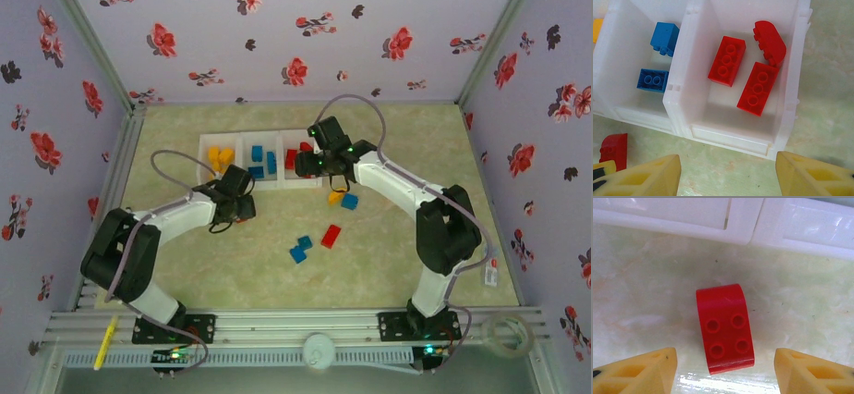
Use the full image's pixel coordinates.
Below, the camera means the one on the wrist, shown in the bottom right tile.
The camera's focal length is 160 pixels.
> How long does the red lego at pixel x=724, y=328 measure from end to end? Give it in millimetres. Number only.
58
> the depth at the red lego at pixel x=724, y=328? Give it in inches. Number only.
4.1
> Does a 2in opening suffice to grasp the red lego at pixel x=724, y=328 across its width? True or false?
true
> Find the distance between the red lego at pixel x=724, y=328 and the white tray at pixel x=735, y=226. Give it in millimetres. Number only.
61
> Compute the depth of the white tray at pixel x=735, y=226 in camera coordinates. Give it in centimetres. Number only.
8.5
